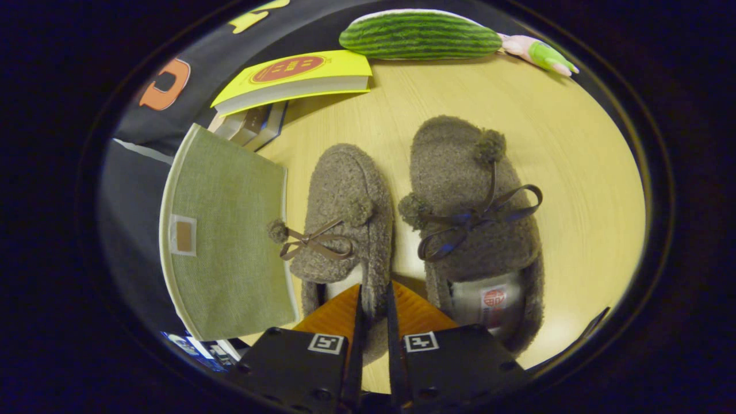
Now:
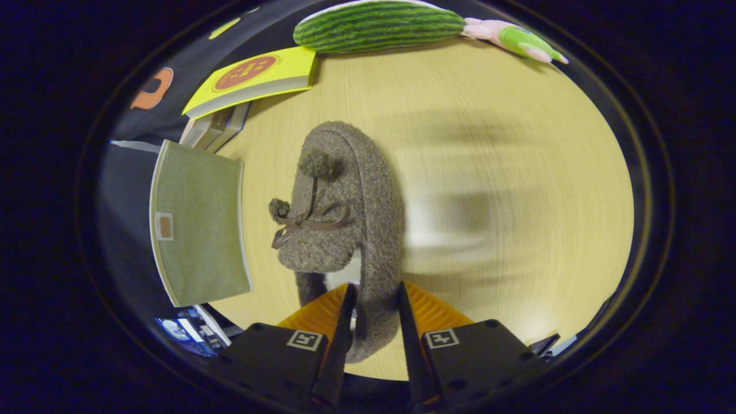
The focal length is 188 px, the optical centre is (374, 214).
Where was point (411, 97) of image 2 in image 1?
[486, 106]
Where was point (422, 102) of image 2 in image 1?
[497, 111]
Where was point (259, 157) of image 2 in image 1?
[310, 161]
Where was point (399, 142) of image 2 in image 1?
hidden
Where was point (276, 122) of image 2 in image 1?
[330, 124]
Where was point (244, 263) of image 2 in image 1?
[290, 288]
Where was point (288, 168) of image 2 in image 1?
hidden
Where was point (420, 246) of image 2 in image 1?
hidden
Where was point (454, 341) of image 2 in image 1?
on the gripper
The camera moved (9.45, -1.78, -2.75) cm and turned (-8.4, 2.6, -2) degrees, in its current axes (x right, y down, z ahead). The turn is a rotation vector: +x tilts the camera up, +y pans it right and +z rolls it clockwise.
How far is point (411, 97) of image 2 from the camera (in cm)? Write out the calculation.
Match in image 1: (486, 106)
Lens distortion: too large to triangulate
Depth ≈ 17.5 cm
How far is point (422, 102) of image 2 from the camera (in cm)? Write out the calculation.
Match in image 1: (497, 111)
Lens distortion: too large to triangulate
Depth ≈ 17.0 cm
